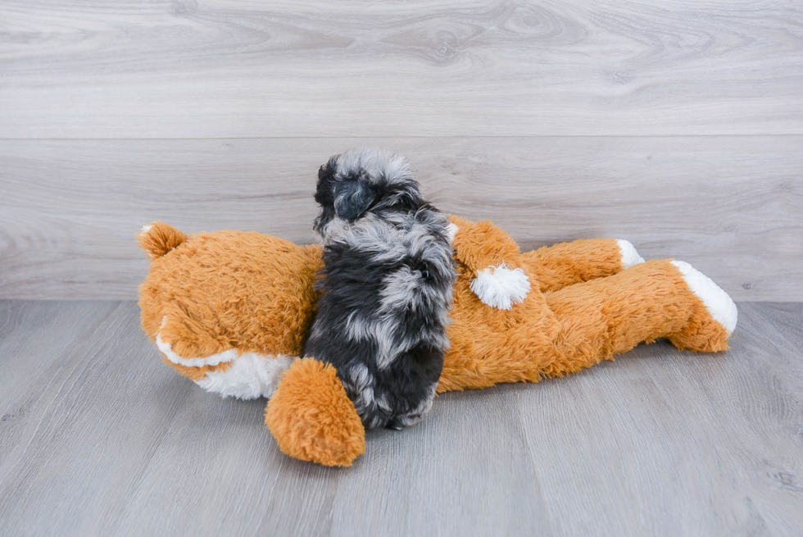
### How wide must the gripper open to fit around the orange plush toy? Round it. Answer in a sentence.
The orange plush toy measures 24 centimetres across.

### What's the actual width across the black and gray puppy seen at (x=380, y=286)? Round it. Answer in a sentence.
In reality, the black and gray puppy seen at (x=380, y=286) is 12 centimetres wide.

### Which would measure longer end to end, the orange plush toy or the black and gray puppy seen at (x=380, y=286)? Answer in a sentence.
Taking the orange plush toy and the black and gray puppy seen at (x=380, y=286) at their real sizes, the bigger is the orange plush toy.

